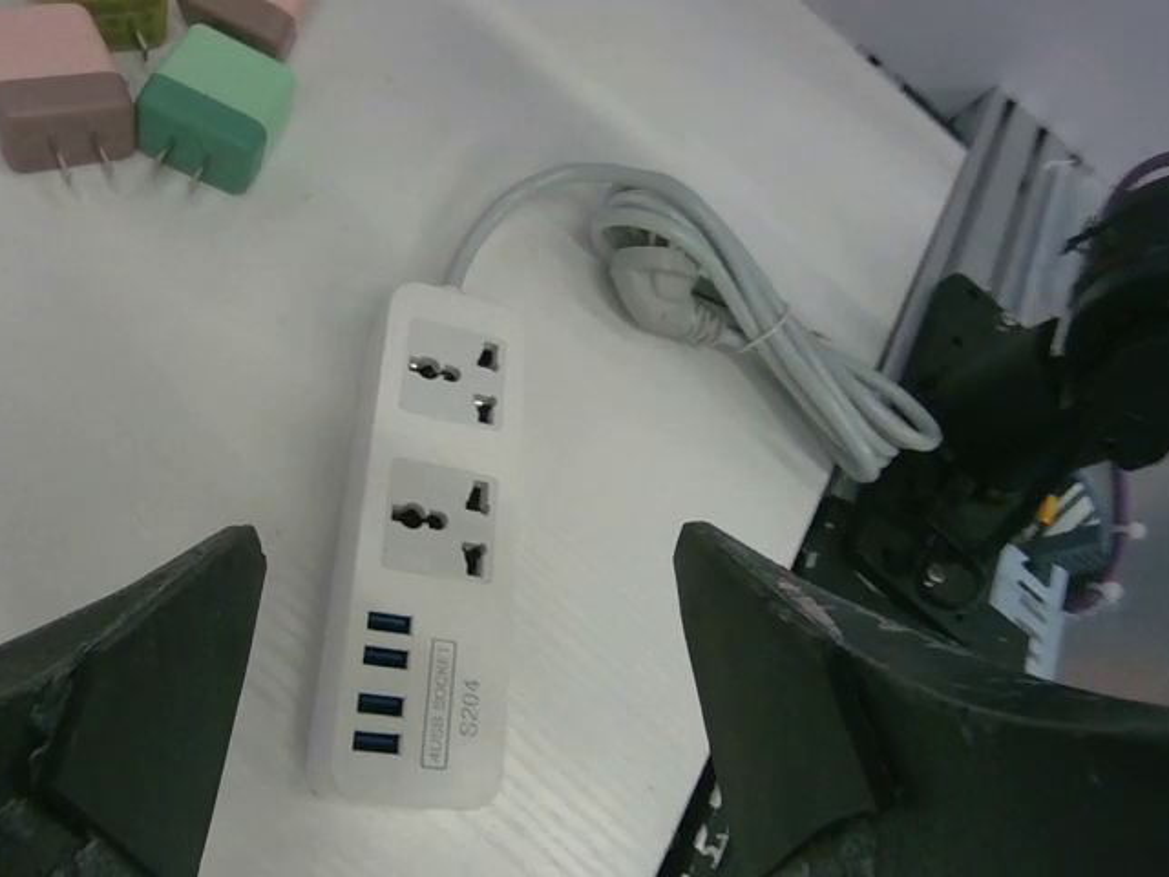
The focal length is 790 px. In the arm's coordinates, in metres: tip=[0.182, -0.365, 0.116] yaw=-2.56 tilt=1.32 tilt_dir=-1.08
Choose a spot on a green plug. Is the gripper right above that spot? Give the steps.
Green plug: pixel (216, 99)
Spot straight below the gripper: (374, 620)
Offset right in the picture ~ -0.062 m
Offset up in the picture ~ 0.169 m
Picture right, in the arm's axes = (cos(yaw), sin(yaw)) = (cos(-2.56), sin(-2.56)) = (-0.836, -0.549)
Picture up, in the arm's axes = (-sin(yaw), cos(yaw)) = (0.549, -0.836)
Move = offset right * picture right + offset up * picture up = -0.062 * (-0.836, -0.549) + 0.169 * (0.549, -0.836) = (0.145, -0.107) m
Goal = tip + move = (0.182, -0.365) + (0.145, -0.107) = (0.327, -0.472) m
Length of the move = sqrt(0.145**2 + (-0.107)**2) = 0.180 m
Lined up (within 0.02 m)? 0.180 >= 0.02, so no
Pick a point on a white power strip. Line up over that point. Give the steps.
White power strip: pixel (415, 658)
Spot straight below the gripper: (374, 620)
Offset right in the picture ~ 0.012 m
Offset up in the picture ~ -0.009 m
Picture right, in the arm's axes = (cos(yaw), sin(yaw)) = (cos(-2.56), sin(-2.56)) = (-0.836, -0.549)
Picture up, in the arm's axes = (-sin(yaw), cos(yaw)) = (0.549, -0.836)
Move = offset right * picture right + offset up * picture up = 0.012 * (-0.836, -0.549) + (-0.009) * (0.549, -0.836) = (-0.015, 0.001) m
Goal = tip + move = (0.182, -0.365) + (-0.015, 0.001) = (0.167, -0.364) m
Length of the move = sqrt((-0.015)**2 + 0.001**2) = 0.015 m
Lined up before moving (within 0.02 m)? 0.015 < 0.02, so yes
